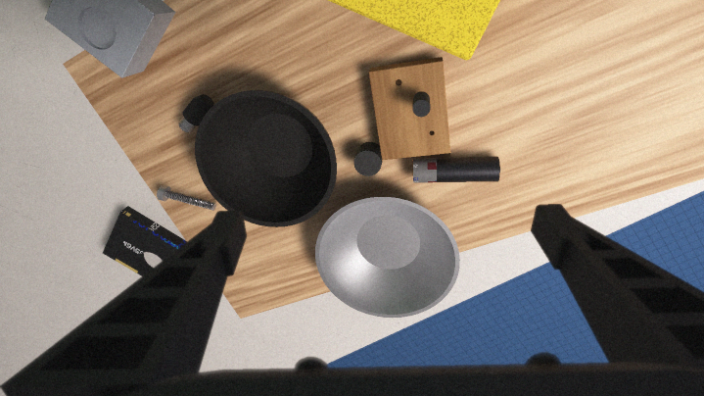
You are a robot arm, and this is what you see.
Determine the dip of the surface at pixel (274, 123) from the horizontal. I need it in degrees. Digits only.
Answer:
0
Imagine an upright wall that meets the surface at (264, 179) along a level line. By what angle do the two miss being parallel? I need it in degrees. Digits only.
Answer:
41
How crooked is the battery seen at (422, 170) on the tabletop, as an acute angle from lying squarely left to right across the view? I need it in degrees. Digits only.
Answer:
5
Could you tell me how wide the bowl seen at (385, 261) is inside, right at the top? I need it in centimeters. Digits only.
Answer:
12
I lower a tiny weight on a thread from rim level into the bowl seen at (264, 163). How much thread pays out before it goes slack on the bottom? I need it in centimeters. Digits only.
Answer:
4
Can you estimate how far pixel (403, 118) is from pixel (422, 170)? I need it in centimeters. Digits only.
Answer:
5
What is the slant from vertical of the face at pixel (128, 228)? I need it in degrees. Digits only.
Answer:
90
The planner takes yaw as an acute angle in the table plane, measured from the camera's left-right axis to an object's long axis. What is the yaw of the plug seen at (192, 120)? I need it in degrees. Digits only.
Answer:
46
